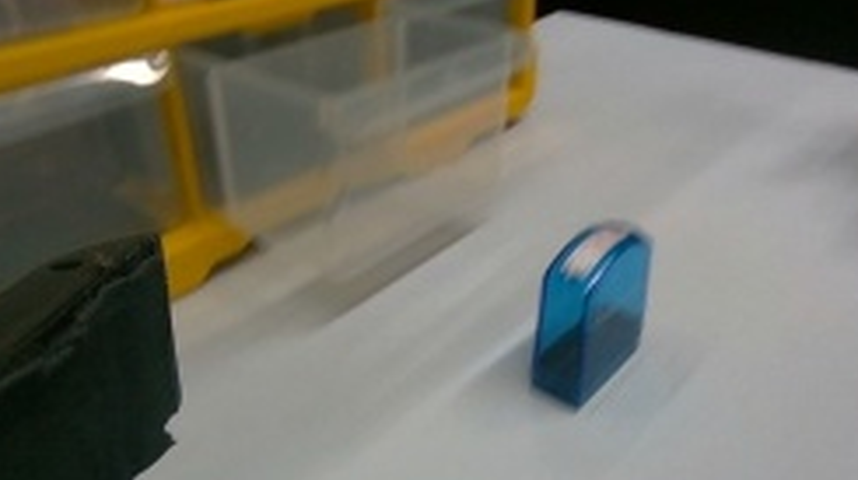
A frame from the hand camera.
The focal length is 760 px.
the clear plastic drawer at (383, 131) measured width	13 centimetres
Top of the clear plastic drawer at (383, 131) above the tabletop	10 centimetres
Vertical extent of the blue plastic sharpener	6 centimetres
